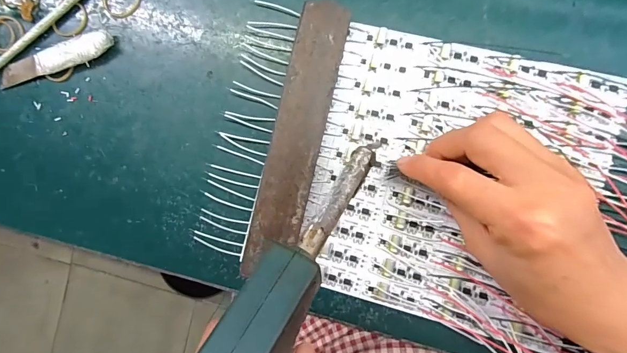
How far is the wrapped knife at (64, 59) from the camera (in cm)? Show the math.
Opposite edges: (2, 76), (114, 39)
Physical span parallel to the image plane ≈ 9.3 cm
Span in pixels = √((114 − 2)² + (76 − 39)²) = 118 px
Focal length ≈ 350 px
Distance from the camera = focal length × physical span / span in pixels = 350 × 9.3 / 118 = 27.6 cm
